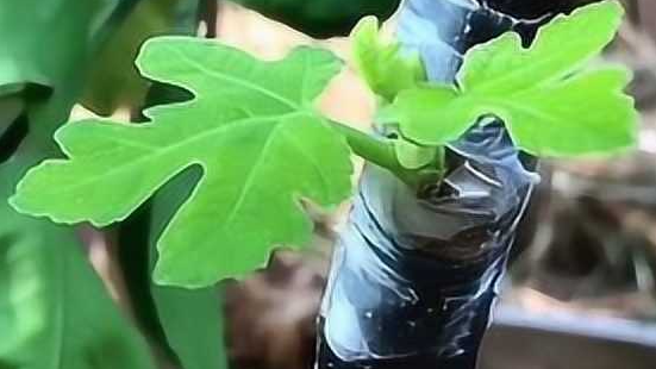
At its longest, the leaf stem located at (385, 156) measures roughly 19 mm.
